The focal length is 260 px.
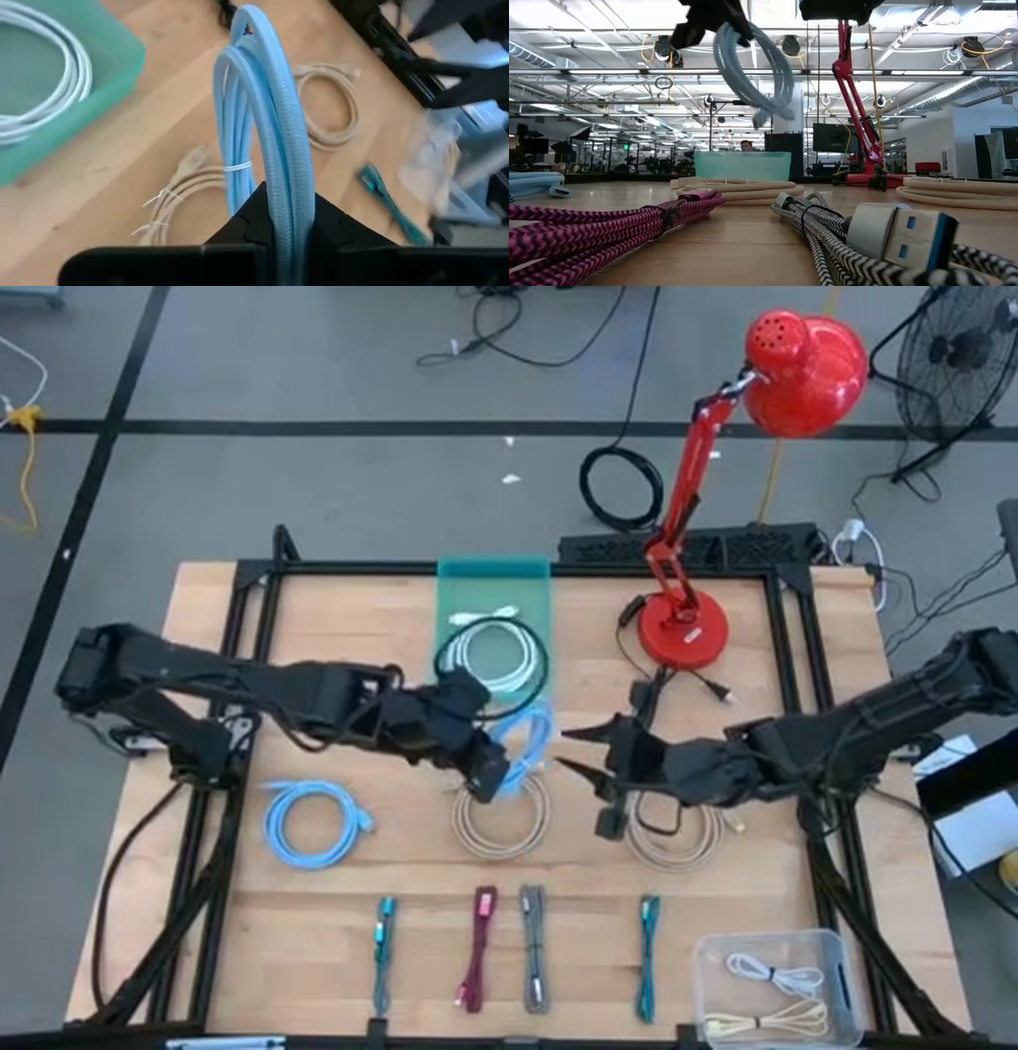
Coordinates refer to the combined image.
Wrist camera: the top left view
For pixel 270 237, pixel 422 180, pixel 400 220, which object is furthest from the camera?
pixel 422 180

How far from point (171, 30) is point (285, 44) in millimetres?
177

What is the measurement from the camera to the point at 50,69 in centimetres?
26.6

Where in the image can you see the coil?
(263,143)

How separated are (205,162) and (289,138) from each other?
24.5 cm

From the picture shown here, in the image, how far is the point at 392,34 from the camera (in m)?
0.503

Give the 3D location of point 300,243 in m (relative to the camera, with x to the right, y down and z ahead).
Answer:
(0.012, 0.027, 0.071)

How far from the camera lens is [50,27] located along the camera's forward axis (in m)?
0.266

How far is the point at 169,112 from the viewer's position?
0.308 meters

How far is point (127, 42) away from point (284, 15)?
0.280m

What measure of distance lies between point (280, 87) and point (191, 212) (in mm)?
243

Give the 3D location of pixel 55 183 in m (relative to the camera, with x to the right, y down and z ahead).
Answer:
(-0.193, 0.036, 0.244)

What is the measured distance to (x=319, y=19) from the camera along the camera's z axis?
0.466 meters

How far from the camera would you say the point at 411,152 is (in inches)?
18.15

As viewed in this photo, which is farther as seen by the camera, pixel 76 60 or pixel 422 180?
pixel 422 180

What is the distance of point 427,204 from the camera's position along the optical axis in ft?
1.454

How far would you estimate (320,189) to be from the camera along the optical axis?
1.203 feet

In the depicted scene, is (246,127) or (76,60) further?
(76,60)
